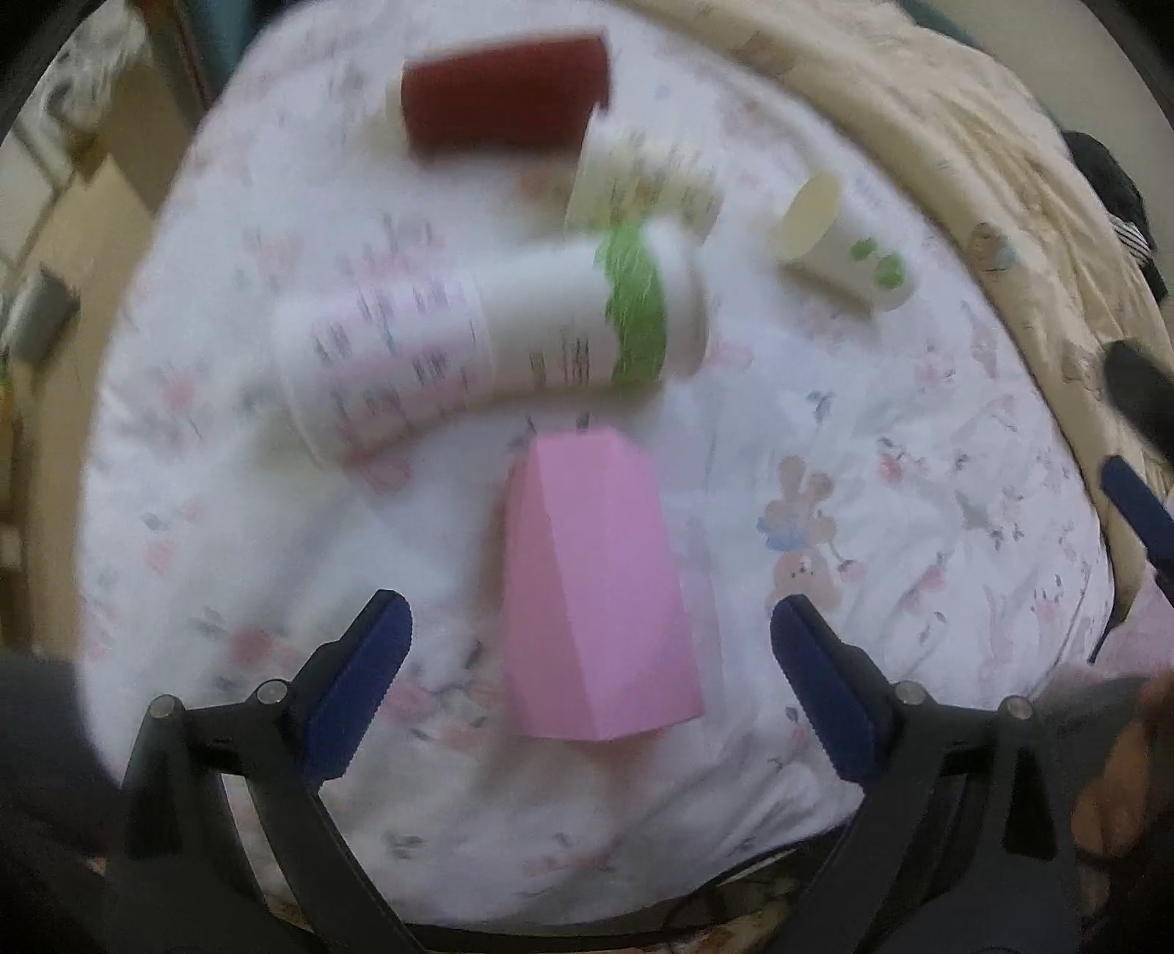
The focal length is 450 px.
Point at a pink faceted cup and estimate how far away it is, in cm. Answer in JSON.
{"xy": [595, 595], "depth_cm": 12.9}
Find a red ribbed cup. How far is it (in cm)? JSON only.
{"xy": [507, 92], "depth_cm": 17.8}
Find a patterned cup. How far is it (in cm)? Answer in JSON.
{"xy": [639, 184], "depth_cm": 17.6}
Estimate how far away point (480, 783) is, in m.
0.142
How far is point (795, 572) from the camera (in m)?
0.191
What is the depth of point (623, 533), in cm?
14.1
